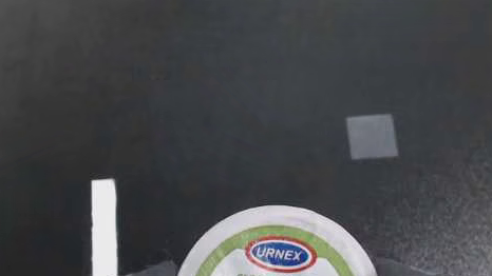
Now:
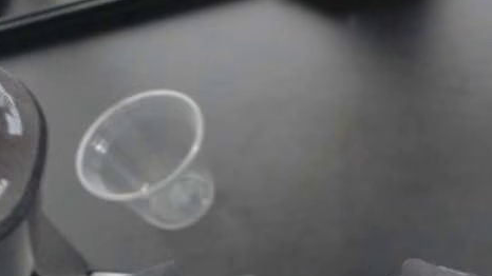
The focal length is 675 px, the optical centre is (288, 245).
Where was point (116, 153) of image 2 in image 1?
out of view
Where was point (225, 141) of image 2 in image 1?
out of view
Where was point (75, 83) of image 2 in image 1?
out of view
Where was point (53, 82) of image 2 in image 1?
out of view
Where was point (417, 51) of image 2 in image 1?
out of view
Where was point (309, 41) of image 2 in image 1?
out of view
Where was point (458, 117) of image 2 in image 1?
out of view
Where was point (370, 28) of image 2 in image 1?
out of view
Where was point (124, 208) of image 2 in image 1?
out of view
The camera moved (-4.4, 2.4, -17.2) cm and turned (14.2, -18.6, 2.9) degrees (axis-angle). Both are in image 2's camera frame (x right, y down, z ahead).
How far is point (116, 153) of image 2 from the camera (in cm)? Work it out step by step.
In image 1: out of view, so can't triangulate
Depth by eye ≈ 49.7 cm
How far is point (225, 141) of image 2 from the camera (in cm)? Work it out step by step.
In image 1: out of view, so can't triangulate
Depth by eye ≈ 54.4 cm
